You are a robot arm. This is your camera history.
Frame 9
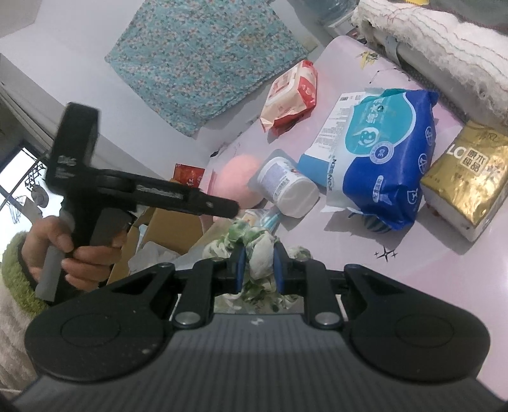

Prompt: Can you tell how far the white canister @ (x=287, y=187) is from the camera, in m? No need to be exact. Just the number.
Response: 0.25

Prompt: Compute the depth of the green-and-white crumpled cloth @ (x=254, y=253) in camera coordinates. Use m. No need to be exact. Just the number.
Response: 0.11

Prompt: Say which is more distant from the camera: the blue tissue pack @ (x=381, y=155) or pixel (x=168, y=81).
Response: pixel (x=168, y=81)

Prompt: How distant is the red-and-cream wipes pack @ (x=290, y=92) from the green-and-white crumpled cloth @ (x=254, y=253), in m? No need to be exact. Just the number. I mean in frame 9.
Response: 0.36

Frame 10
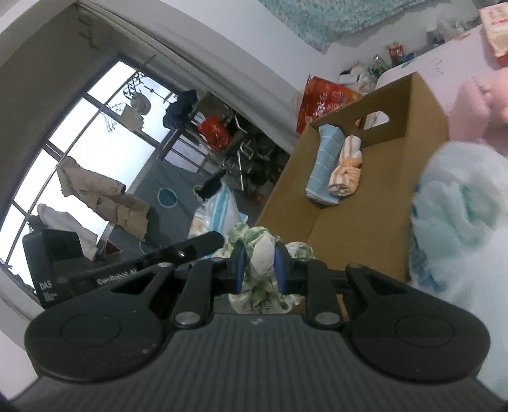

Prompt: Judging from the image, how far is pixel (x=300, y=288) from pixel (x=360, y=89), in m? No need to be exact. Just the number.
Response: 1.69

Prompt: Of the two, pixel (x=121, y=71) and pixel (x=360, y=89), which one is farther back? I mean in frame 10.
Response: pixel (x=121, y=71)

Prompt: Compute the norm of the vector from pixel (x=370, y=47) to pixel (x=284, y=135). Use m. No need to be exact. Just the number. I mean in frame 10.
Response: 0.96

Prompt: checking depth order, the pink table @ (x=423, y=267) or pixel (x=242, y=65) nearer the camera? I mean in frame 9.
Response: pink table @ (x=423, y=267)

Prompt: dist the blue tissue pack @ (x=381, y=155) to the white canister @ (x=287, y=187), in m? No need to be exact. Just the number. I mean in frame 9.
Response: 0.11

